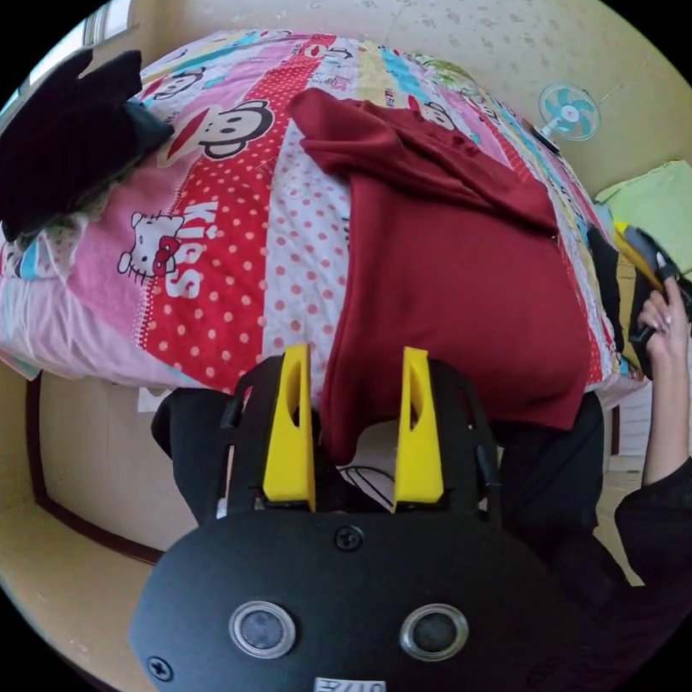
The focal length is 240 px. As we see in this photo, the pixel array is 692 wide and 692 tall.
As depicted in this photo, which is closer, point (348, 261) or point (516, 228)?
point (348, 261)

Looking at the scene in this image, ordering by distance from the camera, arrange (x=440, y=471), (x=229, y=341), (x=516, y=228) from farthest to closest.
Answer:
(x=516, y=228), (x=229, y=341), (x=440, y=471)

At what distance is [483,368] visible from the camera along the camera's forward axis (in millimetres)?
220

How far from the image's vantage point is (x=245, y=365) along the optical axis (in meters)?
0.171

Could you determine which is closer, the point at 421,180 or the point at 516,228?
the point at 421,180

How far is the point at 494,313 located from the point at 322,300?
18.5 centimetres

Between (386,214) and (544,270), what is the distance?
0.898ft

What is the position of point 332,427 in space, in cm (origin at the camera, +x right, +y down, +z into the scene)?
(-1.1, 6.6, 18.6)

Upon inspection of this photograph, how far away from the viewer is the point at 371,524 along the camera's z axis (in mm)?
47

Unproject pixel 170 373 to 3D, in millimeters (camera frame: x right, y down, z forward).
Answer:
(-138, 21, 159)

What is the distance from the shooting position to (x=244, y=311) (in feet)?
0.551

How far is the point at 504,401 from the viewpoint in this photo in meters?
0.260

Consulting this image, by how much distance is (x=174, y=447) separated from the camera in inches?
6.59

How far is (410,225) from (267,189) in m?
0.147

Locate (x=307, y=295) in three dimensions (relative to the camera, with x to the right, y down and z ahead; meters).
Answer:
(-0.030, -0.039, 0.181)

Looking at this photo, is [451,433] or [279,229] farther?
[279,229]

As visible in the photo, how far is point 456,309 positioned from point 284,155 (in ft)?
0.838

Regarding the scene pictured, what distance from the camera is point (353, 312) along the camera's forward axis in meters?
0.175

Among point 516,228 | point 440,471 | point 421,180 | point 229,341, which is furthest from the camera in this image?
point 516,228

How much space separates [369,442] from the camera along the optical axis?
2.363 feet

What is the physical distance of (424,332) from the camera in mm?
197

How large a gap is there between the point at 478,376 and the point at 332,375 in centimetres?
15.3

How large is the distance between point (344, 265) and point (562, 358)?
32.2 cm
